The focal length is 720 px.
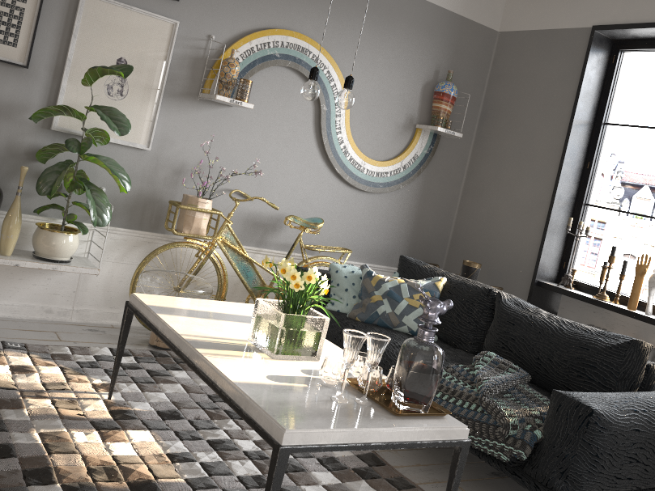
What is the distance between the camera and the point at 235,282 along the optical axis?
4893 millimetres

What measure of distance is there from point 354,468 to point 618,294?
2.42m

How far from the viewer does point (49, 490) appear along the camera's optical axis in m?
2.40

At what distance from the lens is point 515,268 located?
522 centimetres

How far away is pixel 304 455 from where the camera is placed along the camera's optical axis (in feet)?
10.3

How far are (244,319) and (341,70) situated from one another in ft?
7.90

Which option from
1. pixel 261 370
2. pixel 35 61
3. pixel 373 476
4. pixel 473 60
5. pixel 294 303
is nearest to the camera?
pixel 261 370

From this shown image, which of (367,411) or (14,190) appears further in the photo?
(14,190)

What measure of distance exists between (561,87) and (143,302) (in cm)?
345

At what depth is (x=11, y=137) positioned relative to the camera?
3.98m

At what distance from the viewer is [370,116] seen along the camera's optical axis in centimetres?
518

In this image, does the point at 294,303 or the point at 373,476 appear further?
the point at 373,476

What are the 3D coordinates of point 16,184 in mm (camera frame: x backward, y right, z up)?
(-4046, -1732, 342)

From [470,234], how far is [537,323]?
2.07 m

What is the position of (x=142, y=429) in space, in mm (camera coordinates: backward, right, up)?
(-3020, -754, -748)

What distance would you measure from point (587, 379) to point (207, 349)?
5.88 feet

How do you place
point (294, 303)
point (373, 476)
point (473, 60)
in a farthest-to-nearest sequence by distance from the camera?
point (473, 60)
point (373, 476)
point (294, 303)

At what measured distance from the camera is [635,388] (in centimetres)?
330

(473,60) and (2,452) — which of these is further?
(473,60)

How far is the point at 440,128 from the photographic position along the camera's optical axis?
17.1 ft

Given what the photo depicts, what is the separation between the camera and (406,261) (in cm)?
459

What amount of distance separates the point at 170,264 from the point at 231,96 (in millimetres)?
1136

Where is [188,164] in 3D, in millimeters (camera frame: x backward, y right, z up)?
(-4539, -880, 514)
